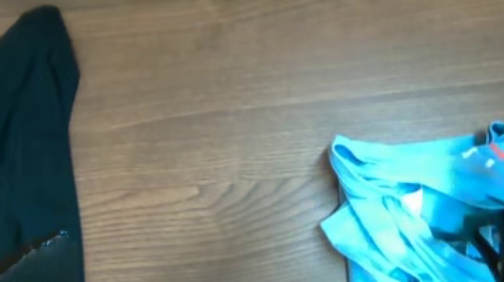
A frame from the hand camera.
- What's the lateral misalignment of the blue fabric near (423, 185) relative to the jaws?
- right by 136 mm
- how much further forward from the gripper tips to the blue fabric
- approx. 306 mm
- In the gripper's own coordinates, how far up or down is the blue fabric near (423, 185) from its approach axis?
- down by 212 mm
